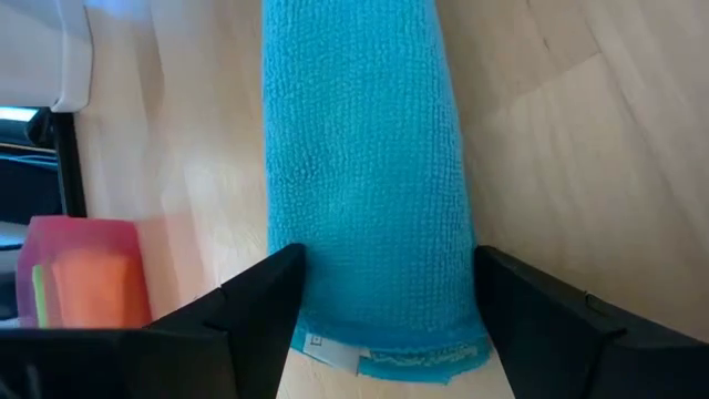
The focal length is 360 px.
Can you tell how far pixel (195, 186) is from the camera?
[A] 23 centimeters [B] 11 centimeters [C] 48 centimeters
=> [A]
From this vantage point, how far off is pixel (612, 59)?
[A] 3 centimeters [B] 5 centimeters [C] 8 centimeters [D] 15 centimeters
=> [C]
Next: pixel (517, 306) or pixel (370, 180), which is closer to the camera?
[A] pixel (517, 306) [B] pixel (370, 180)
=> [A]
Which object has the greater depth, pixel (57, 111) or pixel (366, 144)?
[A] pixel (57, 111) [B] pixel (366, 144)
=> [A]
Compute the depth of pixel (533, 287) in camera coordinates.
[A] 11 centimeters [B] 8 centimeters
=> [B]
